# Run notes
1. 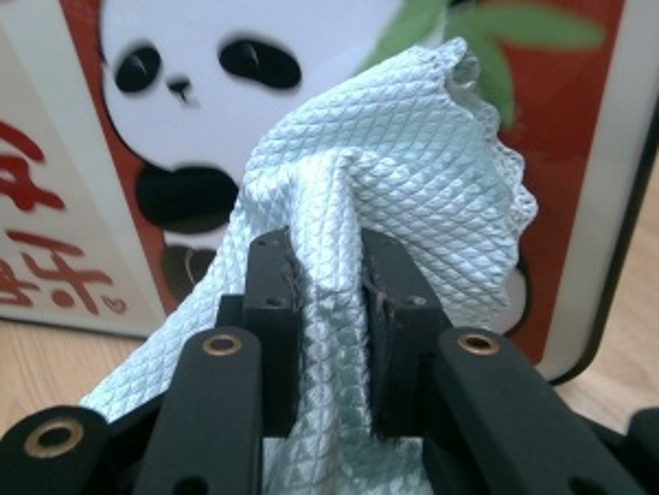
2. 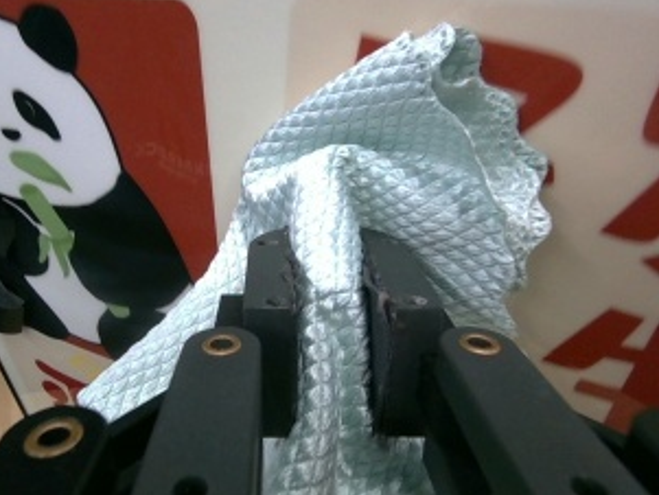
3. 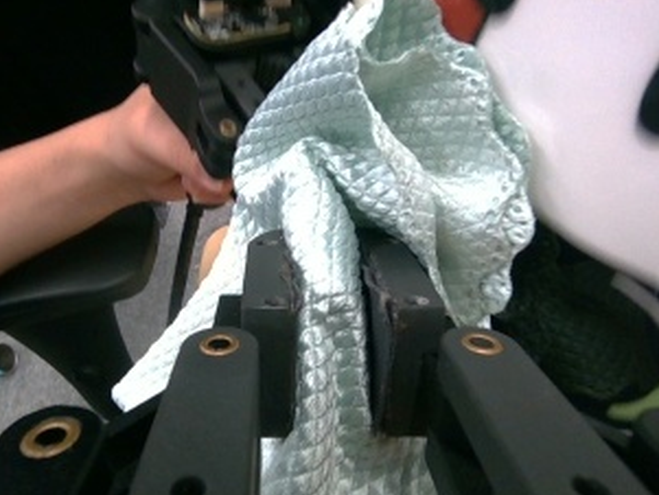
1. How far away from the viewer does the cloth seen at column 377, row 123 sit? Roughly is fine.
90mm
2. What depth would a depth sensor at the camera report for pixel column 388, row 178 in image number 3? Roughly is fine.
90mm
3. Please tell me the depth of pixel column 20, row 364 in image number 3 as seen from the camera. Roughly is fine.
1200mm
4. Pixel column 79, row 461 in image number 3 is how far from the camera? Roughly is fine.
51mm
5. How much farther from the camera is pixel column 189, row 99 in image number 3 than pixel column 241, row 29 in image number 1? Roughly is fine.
39mm
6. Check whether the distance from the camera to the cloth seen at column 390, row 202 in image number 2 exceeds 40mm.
yes
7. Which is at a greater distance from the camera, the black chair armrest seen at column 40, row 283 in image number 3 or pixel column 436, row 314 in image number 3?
the black chair armrest seen at column 40, row 283 in image number 3
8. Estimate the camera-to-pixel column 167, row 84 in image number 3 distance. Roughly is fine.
158mm
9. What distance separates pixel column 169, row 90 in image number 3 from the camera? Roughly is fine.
159mm
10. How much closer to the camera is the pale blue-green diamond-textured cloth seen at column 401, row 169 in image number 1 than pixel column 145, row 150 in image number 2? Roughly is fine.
35mm
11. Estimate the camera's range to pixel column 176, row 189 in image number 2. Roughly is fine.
133mm
